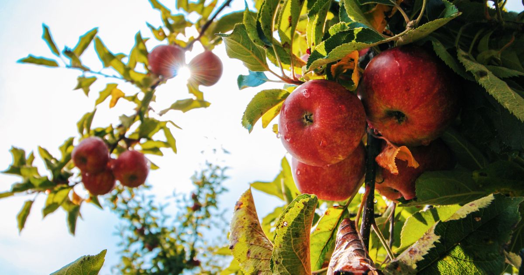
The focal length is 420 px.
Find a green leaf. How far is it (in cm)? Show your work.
Position in the image: (343, 45)
Opposite edges: (307, 60), (377, 32)
Size in the image = sqrt((377 - 307)**2 + (60 - 32)**2) = 75 px
Physical size ~ 5.7 cm
Depth = focal length * physical size / size in the image = 420 * 5.7 / 75 = 31.9 cm
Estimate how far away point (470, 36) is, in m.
0.361
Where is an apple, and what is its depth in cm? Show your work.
Position in the image: (408, 96)
Opposite edges: (376, 56), (441, 133)
Size in the image = sqrt((441 - 376)**2 + (133 - 56)**2) = 101 px
Physical size ~ 8.0 cm
Depth = focal length * physical size / size in the image = 420 * 8.0 / 101 = 33.3 cm
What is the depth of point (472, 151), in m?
0.358
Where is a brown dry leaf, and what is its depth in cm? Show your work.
Position in the image: (393, 155)
Opposite edges: (375, 157), (414, 159)
Size in the image = sqrt((414 - 375)**2 + (159 - 157)**2) = 39 px
Physical size ~ 3.1 cm
Depth = focal length * physical size / size in the image = 420 * 3.1 / 39 = 33.4 cm
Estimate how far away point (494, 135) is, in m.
0.327
